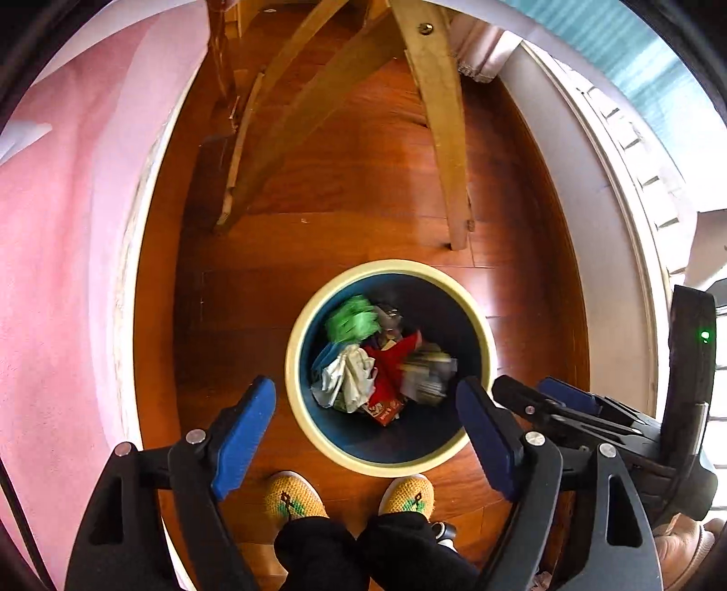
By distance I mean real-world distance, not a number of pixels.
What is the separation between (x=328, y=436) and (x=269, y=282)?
0.328 meters

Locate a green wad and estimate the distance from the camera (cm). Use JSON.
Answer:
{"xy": [352, 318], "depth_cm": 37.5}

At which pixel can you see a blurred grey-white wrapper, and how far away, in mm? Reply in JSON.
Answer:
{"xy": [427, 375], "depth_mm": 384}

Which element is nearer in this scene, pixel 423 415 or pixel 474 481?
pixel 423 415

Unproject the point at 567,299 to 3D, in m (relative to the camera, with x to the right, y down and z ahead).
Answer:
(0.570, -0.023, 0.623)

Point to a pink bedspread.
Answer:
(59, 273)

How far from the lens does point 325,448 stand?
0.837ft

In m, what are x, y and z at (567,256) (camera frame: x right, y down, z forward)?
(0.568, -0.142, 0.611)

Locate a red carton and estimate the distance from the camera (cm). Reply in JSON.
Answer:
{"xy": [385, 411], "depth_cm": 40.7}

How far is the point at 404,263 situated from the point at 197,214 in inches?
18.37

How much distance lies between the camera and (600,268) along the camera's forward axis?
0.498m

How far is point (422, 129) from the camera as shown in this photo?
0.653m

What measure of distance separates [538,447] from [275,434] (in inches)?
19.98

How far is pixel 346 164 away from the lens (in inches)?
23.03

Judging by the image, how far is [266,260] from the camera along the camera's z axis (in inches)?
20.38

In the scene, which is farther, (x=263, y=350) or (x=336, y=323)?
(x=263, y=350)

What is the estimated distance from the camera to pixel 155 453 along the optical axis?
0.062 meters

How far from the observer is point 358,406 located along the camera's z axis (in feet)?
1.303

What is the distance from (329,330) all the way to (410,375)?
13.4cm

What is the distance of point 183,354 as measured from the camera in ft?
1.506
